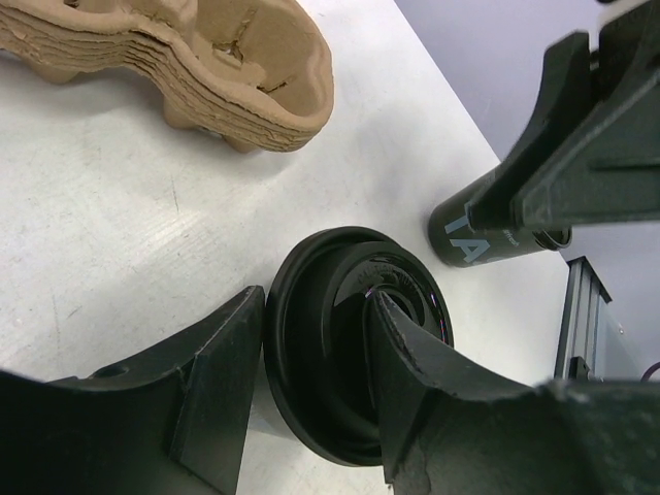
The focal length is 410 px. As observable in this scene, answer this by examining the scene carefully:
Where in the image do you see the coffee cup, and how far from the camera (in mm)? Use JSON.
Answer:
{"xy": [321, 365], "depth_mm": 124}

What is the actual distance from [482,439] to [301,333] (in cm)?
8.8

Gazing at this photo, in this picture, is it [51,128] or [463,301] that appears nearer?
[51,128]

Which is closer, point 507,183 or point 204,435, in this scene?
point 204,435

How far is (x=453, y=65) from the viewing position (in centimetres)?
59.2

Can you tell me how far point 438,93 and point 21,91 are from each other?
407 millimetres

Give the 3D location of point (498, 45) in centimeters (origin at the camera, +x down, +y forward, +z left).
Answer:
(-28.2, 54.9, -23.4)

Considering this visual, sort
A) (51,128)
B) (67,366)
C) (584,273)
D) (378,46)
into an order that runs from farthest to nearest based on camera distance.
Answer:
(584,273)
(378,46)
(51,128)
(67,366)

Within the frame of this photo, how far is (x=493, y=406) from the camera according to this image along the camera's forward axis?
4.2 centimetres

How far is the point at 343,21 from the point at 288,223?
23.9 cm

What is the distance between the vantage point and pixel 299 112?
9.38 inches

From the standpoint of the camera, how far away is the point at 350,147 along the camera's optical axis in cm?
33.6

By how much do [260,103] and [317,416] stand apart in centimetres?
14.7

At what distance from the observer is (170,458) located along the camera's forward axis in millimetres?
66

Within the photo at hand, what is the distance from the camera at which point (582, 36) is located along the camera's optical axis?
0.200 metres

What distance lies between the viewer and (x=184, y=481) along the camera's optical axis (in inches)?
2.99

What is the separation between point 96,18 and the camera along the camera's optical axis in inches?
6.21

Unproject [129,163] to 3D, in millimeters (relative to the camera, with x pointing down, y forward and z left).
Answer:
(-47, 214, 105)
